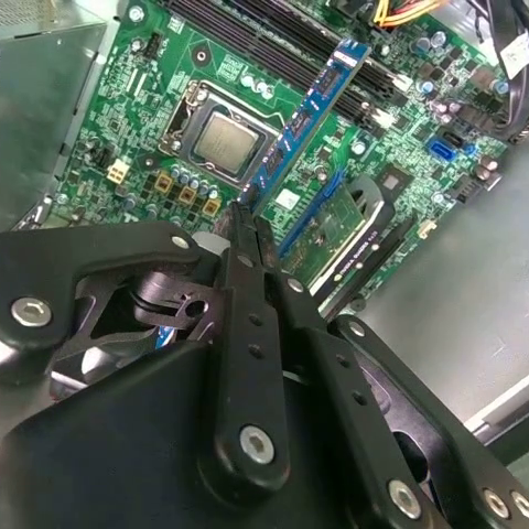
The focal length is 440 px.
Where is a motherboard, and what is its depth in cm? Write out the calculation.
Position in the image: (204, 83)
Opposite edges: (100, 78), (475, 195)
Apparent size = sqrt((475 - 100)^2 + (195 - 78)^2) = 393 px
Physical size ≈ 25.1 cm
Distance from the camera = focal length * physical size / apparent size = 440 * 25.1 / 393 = 28.1 cm
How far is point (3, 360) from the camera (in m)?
0.068
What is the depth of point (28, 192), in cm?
27.6
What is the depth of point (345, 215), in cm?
25.1
